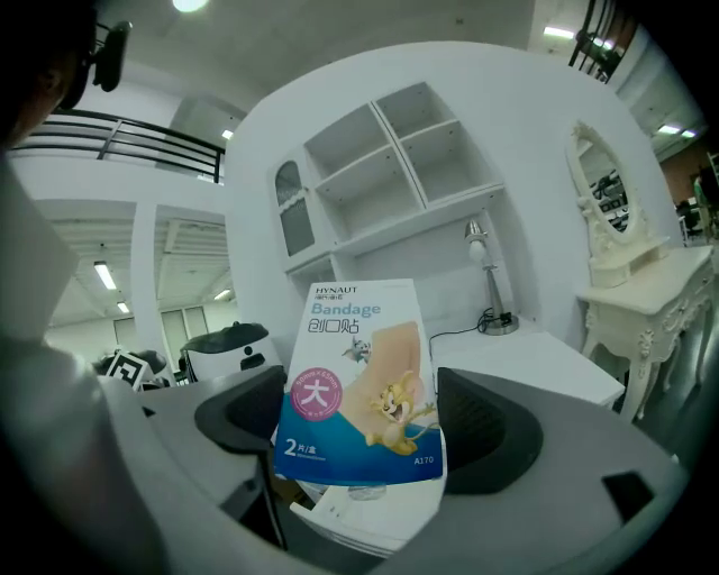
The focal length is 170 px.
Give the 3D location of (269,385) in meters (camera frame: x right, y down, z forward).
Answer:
(-0.040, 0.044, 0.065)

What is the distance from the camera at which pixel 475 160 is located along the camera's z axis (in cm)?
46.9

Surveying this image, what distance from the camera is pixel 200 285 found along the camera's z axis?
12.140ft

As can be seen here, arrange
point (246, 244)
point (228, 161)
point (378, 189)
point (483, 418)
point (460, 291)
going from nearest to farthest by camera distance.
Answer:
1. point (483, 418)
2. point (460, 291)
3. point (378, 189)
4. point (246, 244)
5. point (228, 161)

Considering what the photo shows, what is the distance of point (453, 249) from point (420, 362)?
0.755 metres

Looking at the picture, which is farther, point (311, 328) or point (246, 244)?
point (246, 244)

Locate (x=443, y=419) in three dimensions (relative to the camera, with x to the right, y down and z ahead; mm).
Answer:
(41, 64, 65)

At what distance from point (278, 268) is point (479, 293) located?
122.5cm

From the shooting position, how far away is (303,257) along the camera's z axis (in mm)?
734

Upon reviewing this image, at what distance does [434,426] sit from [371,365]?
44 mm

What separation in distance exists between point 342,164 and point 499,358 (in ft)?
3.779

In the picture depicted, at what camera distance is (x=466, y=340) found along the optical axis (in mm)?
568

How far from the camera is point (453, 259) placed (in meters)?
0.701

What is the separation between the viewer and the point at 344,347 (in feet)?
0.304

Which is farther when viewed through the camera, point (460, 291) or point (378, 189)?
point (378, 189)

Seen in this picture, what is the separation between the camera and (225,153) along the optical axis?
5.255 ft

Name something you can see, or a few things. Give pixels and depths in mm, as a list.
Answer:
- bandage box (357,383): 79 mm

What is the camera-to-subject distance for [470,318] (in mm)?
681
